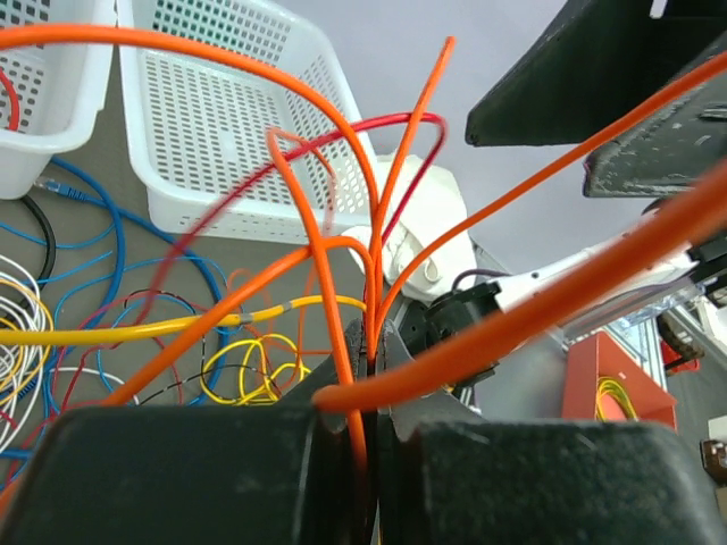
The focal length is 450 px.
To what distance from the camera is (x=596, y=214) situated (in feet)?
2.250

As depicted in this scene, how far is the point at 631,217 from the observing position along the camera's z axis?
673 millimetres

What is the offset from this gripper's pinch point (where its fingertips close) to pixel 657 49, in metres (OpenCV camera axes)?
(0.113, -0.108, 0.025)

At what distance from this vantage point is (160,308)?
396 millimetres

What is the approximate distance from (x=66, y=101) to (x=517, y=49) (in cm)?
51.1

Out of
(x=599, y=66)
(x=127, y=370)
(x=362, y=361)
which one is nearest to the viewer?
(x=362, y=361)

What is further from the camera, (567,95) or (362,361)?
(567,95)

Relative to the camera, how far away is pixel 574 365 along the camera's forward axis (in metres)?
0.708

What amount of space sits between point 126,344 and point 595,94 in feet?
1.218

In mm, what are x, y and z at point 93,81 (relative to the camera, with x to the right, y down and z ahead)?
(-214, -149, 341)

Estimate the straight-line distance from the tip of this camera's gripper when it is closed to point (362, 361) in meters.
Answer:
0.045

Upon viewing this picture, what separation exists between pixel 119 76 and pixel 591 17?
51.7cm

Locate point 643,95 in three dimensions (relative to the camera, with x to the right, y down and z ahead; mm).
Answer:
(115, -74, 184)

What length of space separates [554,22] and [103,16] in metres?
0.400

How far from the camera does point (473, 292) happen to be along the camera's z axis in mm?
428

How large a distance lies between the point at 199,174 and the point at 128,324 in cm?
19.4

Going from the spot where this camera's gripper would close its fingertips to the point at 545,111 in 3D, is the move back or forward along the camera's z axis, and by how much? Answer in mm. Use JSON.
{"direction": "forward", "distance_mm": 29}

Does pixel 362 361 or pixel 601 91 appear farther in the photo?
pixel 601 91

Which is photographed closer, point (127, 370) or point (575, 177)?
point (127, 370)

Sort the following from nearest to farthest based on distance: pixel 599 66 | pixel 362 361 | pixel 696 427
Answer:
pixel 362 361, pixel 599 66, pixel 696 427

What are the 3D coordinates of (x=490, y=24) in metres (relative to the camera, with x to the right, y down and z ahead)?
(0.155, -0.319, 0.563)

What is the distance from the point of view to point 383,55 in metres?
0.629

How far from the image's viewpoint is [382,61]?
0.635 meters

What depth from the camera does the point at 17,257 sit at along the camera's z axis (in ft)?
1.149

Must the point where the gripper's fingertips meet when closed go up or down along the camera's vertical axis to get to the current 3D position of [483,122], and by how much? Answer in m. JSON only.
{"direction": "up", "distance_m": 0.078}

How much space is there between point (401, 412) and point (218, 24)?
0.628 metres

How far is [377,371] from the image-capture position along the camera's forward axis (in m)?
0.100
